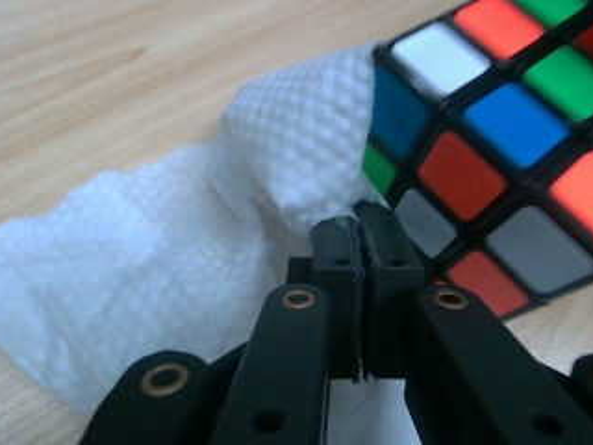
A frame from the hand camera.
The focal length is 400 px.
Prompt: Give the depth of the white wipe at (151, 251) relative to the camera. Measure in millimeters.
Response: About 109 mm

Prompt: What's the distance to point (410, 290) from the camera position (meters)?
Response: About 0.062 m

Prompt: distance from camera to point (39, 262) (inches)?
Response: About 4.0 in

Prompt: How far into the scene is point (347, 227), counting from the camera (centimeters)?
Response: About 7.8 cm

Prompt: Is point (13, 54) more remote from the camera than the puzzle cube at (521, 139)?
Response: Yes

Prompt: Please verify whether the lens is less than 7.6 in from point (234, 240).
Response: Yes

